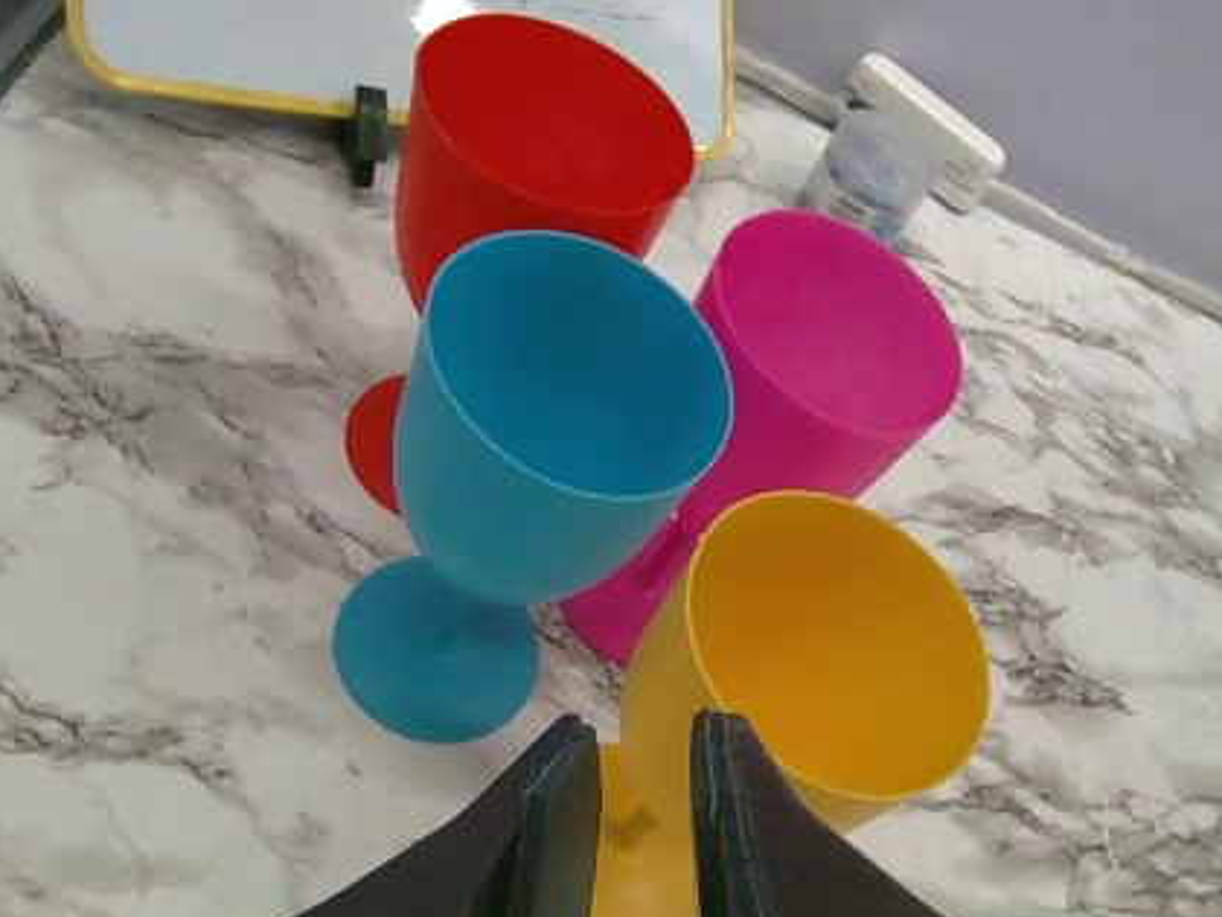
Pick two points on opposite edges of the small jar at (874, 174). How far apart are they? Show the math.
Actual size ~ 5.9 cm
Endpoints: (823, 149), (925, 200)
Size in pixels = sqrt((925 - 823)**2 + (200 - 149)**2) = 114 px
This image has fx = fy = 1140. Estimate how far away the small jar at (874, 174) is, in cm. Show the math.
Depth = focal length * actual size / size in pixels = 1140 * 5.9 / 114 = 59.0 cm
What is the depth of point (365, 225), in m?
0.497
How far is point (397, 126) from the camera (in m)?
0.528
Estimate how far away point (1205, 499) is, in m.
0.644
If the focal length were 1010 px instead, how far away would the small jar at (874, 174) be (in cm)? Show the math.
Depth = focal length * actual size / size in pixels = 1010 * 5.9 / 114 = 52.3 cm
